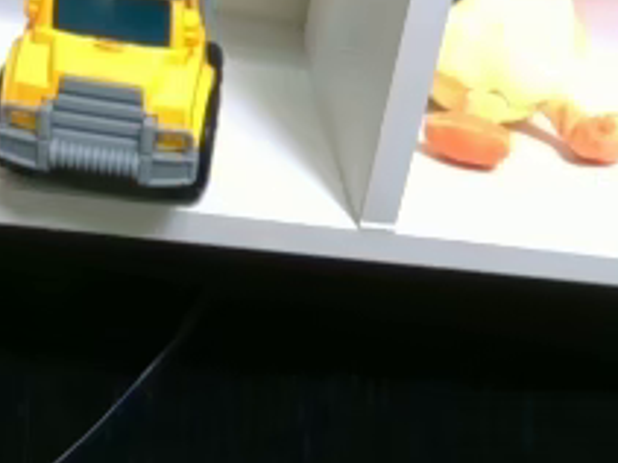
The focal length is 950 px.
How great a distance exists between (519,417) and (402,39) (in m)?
0.18

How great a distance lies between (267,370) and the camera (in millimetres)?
376

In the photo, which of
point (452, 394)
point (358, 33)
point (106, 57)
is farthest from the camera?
point (452, 394)

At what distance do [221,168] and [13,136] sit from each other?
0.248ft

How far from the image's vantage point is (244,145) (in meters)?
0.34

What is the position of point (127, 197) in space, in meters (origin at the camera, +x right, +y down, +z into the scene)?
(-0.053, -0.009, 0.286)

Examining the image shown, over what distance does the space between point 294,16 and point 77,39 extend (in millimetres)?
216

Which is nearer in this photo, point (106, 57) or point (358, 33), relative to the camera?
point (106, 57)

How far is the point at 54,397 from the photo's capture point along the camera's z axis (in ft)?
1.11

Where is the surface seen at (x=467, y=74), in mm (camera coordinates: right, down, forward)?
(61, -59, 368)

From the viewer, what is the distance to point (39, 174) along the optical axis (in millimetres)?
277

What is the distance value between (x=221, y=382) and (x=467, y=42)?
6.27 inches

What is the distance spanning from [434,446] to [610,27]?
8.37 inches

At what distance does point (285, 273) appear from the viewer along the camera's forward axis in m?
0.44

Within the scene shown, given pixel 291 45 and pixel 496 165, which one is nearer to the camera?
pixel 496 165

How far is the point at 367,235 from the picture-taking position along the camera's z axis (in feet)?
0.98

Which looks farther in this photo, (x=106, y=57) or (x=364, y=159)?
(x=364, y=159)

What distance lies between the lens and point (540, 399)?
15.39 inches

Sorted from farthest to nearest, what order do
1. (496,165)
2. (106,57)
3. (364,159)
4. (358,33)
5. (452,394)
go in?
(452,394)
(496,165)
(358,33)
(364,159)
(106,57)

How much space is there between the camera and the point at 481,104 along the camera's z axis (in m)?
0.37

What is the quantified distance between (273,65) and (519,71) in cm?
10.7

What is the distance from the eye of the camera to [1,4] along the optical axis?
42.2 centimetres

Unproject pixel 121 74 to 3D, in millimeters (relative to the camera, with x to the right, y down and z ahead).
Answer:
(-50, -41, 263)
